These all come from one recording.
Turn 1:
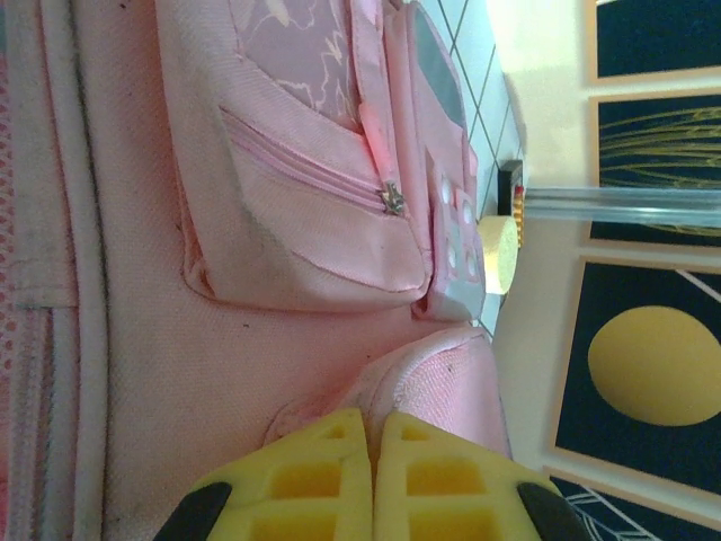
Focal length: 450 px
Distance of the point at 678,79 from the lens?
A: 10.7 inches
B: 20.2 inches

B

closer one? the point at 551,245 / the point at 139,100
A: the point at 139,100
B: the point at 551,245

A

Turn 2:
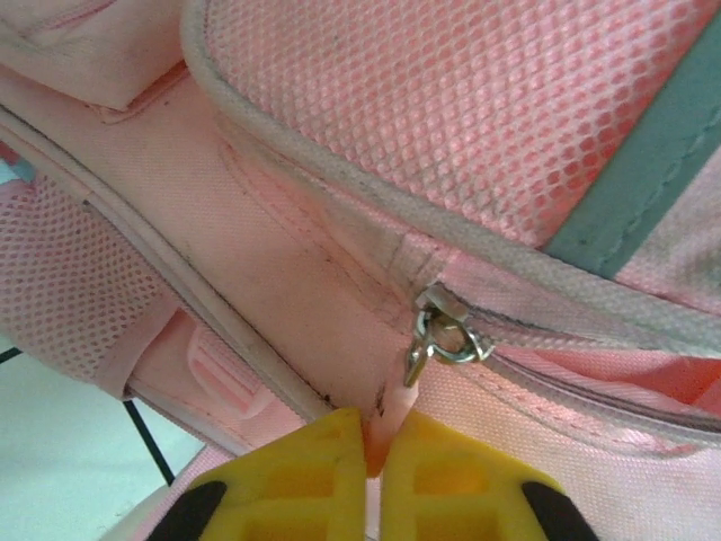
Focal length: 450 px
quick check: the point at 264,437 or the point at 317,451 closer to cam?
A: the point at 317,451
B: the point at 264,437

A

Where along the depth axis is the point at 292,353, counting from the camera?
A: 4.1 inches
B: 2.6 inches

A

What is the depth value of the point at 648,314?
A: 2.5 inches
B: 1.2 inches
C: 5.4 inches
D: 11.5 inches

A

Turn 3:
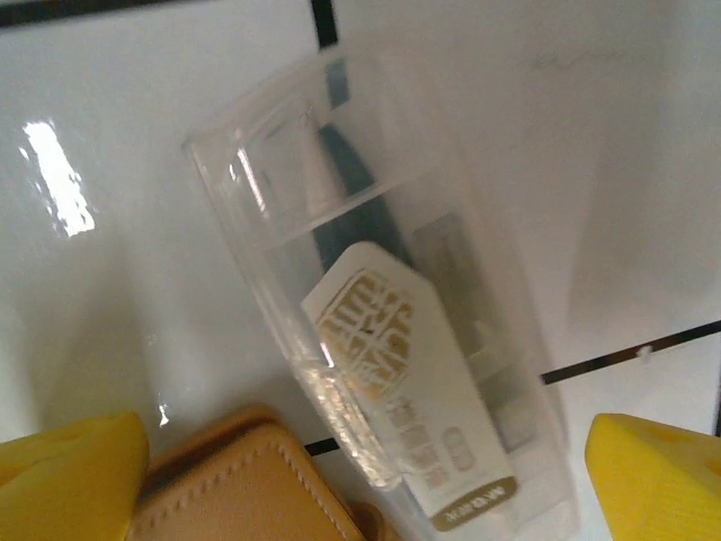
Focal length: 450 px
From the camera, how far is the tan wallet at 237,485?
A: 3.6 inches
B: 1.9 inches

A

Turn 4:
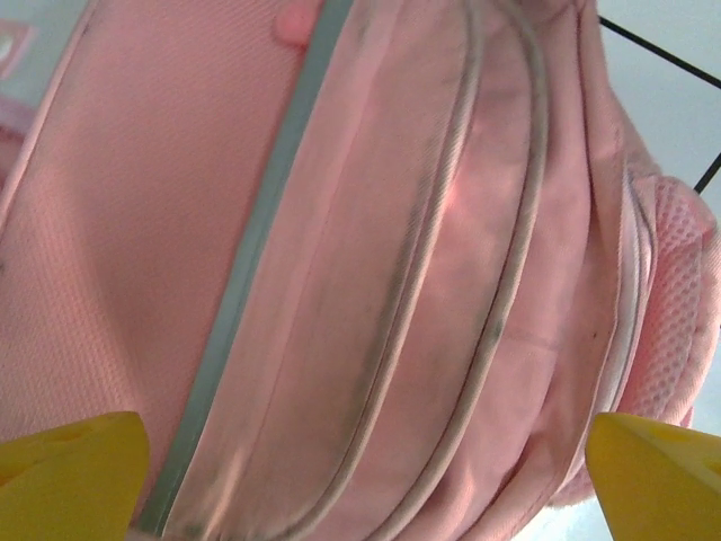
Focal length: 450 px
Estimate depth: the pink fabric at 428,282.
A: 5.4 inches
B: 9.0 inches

A

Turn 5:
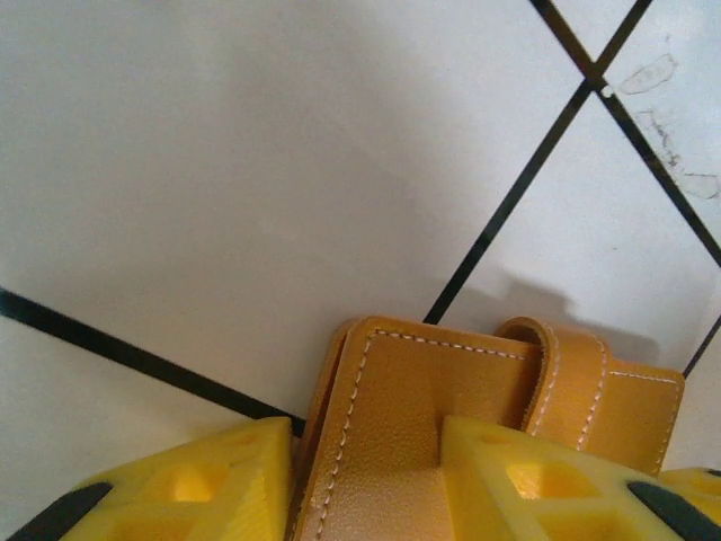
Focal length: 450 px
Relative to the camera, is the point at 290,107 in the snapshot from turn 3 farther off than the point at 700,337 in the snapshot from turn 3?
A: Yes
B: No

B

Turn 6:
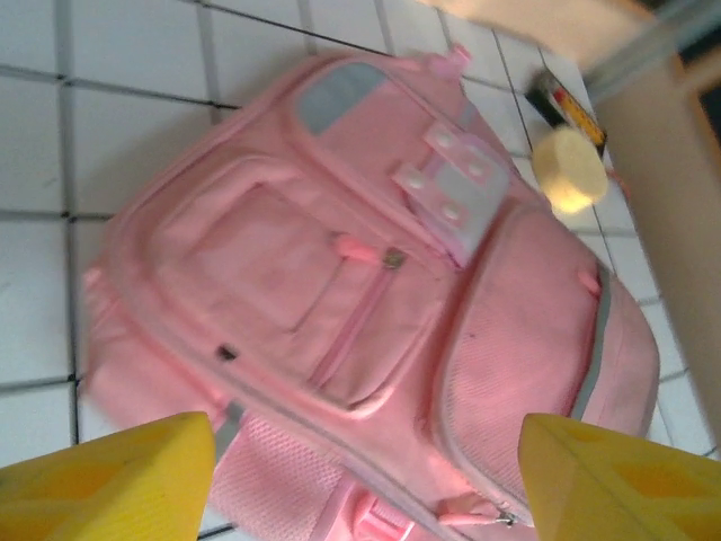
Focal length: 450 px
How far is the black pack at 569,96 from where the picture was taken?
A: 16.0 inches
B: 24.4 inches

B

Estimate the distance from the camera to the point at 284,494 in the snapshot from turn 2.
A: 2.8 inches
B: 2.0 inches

A

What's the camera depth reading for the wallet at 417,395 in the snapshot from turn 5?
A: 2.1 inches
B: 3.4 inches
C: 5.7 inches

B

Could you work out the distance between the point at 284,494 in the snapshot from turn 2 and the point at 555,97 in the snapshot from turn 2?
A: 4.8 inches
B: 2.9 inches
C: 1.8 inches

B

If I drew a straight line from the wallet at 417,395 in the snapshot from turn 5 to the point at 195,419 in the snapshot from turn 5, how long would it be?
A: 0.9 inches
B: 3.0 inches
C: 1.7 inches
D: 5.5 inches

C

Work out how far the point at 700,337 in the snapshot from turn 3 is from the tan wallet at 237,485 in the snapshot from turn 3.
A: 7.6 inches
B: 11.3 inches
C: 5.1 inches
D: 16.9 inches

C

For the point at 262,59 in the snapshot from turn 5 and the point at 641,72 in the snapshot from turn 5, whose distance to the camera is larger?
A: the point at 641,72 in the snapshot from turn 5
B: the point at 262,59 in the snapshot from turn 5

A

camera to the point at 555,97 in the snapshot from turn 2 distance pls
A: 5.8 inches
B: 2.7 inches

B

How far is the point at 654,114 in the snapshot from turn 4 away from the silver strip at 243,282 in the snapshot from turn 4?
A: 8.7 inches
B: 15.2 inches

A

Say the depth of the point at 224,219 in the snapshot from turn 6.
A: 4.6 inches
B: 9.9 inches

B

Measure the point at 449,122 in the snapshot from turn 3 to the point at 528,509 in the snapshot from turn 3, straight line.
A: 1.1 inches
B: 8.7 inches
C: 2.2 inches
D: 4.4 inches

D

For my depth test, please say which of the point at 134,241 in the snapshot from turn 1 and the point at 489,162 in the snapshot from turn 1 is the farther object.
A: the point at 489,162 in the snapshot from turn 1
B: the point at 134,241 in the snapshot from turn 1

A

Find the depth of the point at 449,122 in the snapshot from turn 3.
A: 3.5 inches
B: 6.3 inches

A

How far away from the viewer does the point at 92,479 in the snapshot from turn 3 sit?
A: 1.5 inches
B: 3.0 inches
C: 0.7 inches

B

